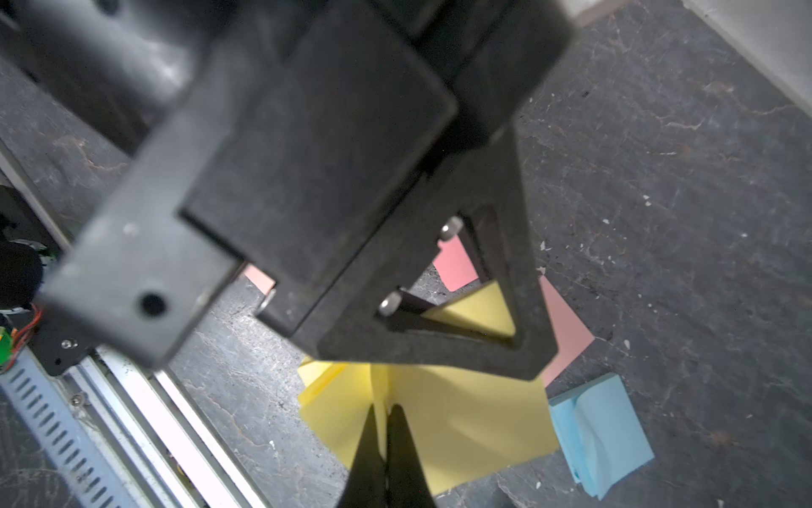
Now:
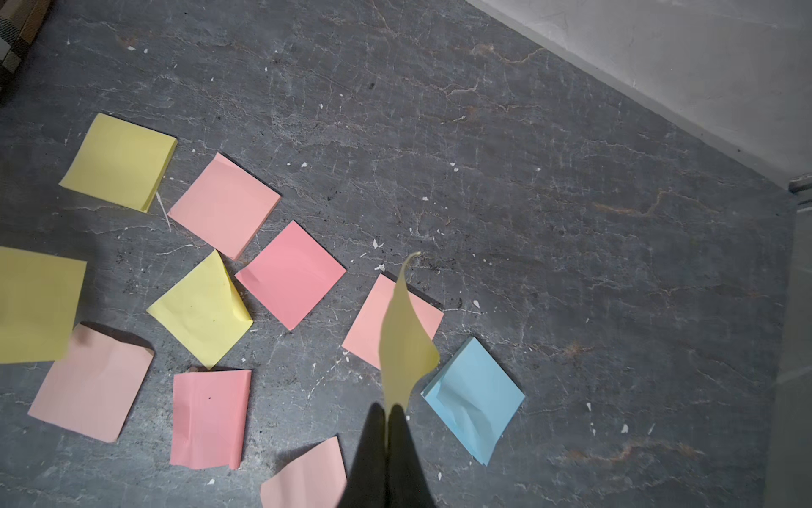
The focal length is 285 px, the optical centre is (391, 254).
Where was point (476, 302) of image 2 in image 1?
[627, 343]
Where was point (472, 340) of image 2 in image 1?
[615, 377]
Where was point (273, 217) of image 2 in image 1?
hidden
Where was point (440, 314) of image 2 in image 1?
[589, 338]
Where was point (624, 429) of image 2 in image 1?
out of view
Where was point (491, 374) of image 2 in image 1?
[624, 418]
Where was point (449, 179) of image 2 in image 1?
[637, 211]
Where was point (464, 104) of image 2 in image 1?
[679, 140]
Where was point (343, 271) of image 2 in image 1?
hidden
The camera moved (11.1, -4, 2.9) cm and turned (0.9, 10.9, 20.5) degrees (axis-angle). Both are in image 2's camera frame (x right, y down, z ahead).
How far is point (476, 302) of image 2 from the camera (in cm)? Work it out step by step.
In image 1: (627, 343)
Lens distortion: small
Without the rotation = (627, 343) rotated by (-0.9, -10.9, -20.5) degrees = (562, 268)
Disparity in x = 562 − 476 = 86 px
Pixels from centre = 562 − 391 = 171 px
Depth = (focal length × move right − pixels from centre × move ahead) ÷ disparity = (285 × 11.1 − 171 × 2.9) ÷ 86 = (3163.5 − 495.9) ÷ 86 = 2667.6 ÷ 86 = 31.0 cm
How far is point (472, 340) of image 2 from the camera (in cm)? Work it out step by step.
In image 1: (615, 377)
Lens distortion: small, but non-square pixels can throw off triangulation
Depth by eye ≈ 29.8 cm
